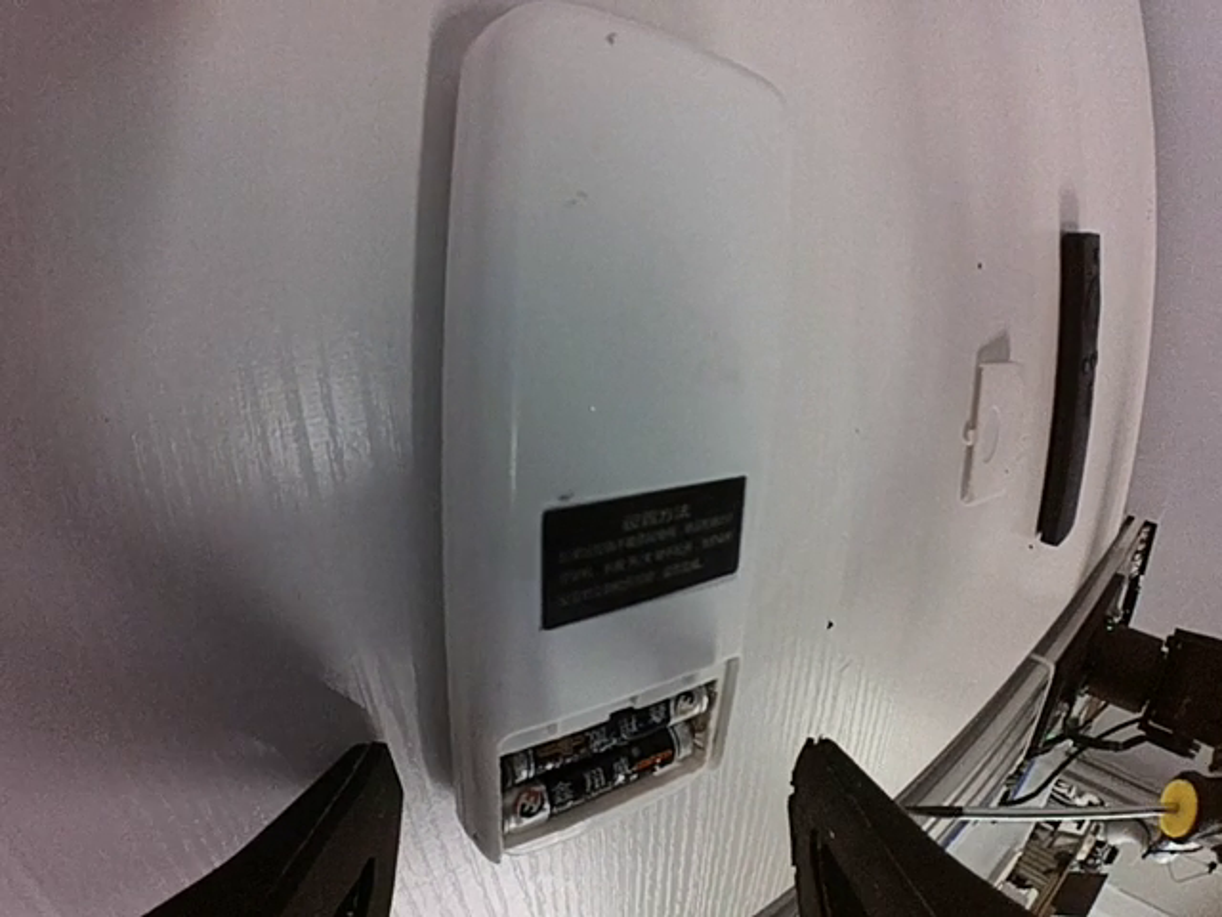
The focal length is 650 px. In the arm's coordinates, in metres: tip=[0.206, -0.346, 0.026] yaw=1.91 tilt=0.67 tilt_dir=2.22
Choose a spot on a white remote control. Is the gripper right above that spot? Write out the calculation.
White remote control: pixel (611, 344)
Where the gripper would land: (565, 759)
Gap right in the image ≈ 0.005 m
Gap up in the image ≈ 0.066 m
Image right, in the arm's axes = (cos(yaw), sin(yaw)) = (cos(1.91), sin(1.91)) = (-0.333, 0.943)
Image up, in the arm's axes = (-sin(yaw), cos(yaw)) = (-0.943, -0.333)
Move = gap right · image right + gap up · image up = 0.005 · (-0.333, 0.943) + 0.066 · (-0.943, -0.333) = (-0.064, -0.017) m
New position = tip + move = (0.206, -0.346) + (-0.064, -0.017) = (0.142, -0.363) m
Distance to move = √((-0.064)² + (-0.017)²) = 0.066 m
Lined up (within 0.02 m)? 0.066 ≥ 0.02, so no
